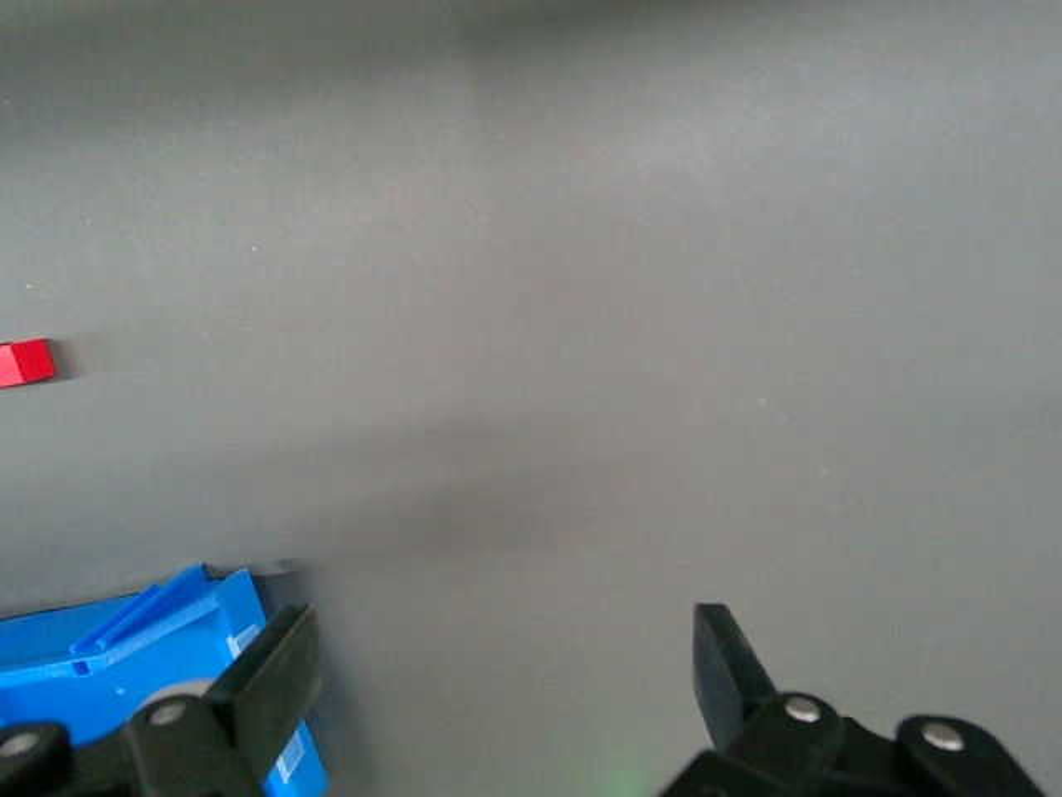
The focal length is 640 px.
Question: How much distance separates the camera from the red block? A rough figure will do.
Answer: 22 inches

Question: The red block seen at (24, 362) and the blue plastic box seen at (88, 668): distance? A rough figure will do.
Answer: 11 inches

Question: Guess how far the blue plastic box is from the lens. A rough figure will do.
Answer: 20 inches

